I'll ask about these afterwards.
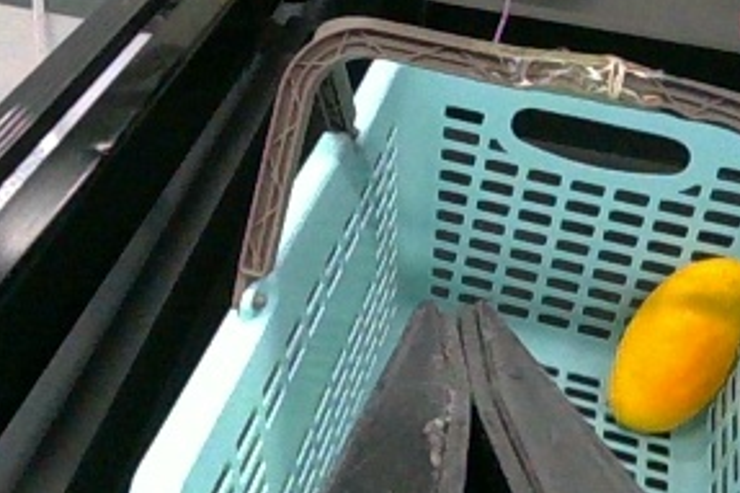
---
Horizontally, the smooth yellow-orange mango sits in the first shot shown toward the right.
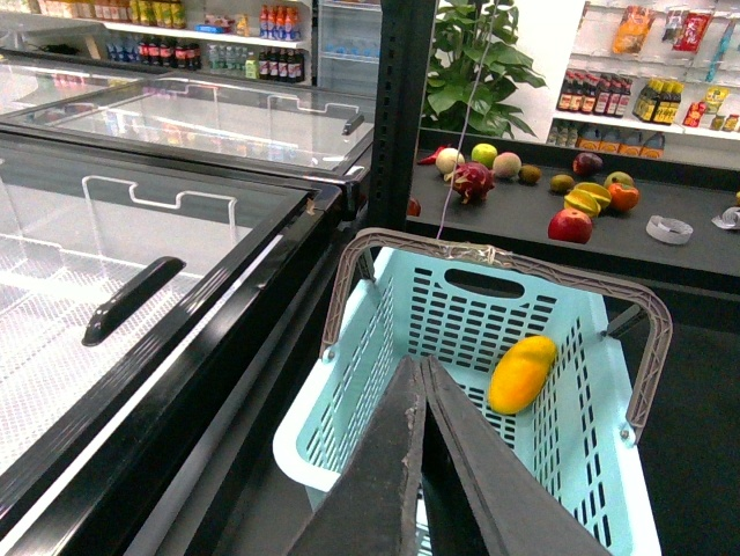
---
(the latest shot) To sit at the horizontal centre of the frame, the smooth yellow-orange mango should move left.
